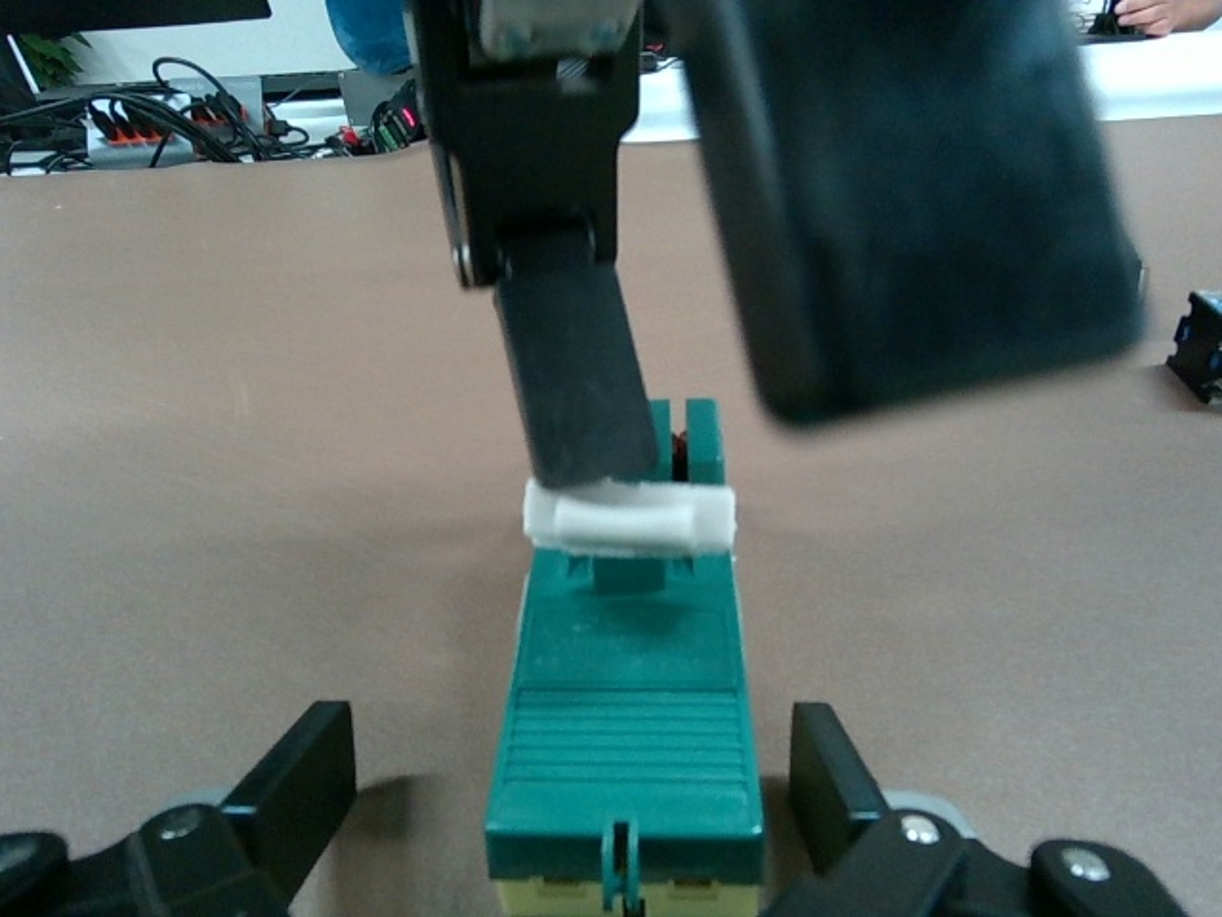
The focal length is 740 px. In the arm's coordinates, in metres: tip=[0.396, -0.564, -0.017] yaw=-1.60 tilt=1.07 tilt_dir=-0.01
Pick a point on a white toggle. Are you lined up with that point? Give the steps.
White toggle: at (631, 520)
Where the gripper would land if lowered straight down: (570, 746)
Gap right in the picture ≈ 0.015 m
Gap up in the picture ≈ -0.002 m
Picture right, in the arm's axes = (cos(yaw), sin(yaw)) = (cos(-1.60), sin(-1.60)) = (-0.029, -1.000)
Picture up, in the arm's axes = (-sin(yaw), cos(yaw)) = (1.000, -0.029)
Move = gap right × picture right + gap up × picture up = 0.015 × (-0.029, -1.000) + (-0.002) × (1.000, -0.029) = (-0.002, -0.015) m
New position = tip + move = (0.396, -0.564) + (-0.002, -0.015) = (0.394, -0.579) m
Length of the move = √((-0.002)² + (-0.015)²) = 0.015 m
Lined up (within 0.02 m)? 0.015 < 0.02, so yes
